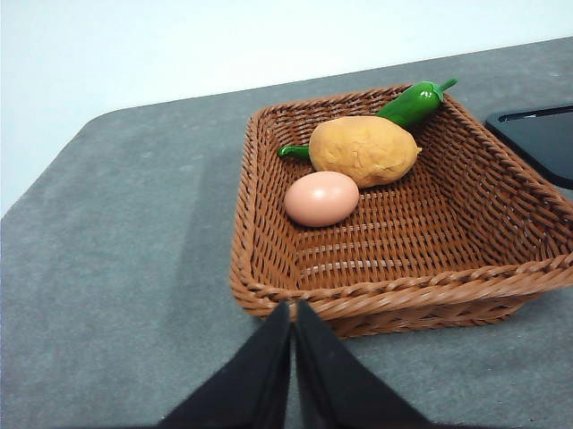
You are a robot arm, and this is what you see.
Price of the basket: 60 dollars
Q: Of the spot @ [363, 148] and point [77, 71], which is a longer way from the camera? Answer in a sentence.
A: Point [77, 71] is more distant.
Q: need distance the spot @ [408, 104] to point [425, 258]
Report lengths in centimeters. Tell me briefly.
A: About 16.4 cm apart.
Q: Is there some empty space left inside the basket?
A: Yes, there is.
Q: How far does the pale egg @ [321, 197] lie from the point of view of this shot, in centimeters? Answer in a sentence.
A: Its depth is about 31.0 cm.
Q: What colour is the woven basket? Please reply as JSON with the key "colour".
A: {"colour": "brown"}
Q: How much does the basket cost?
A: The basket costs 60 dollars.
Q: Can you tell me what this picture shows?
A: A wicker basket on a grey surface holds a pinkish egg-shaped item, a lumpy yellowish item and something green, with a dark flat object off to the right.
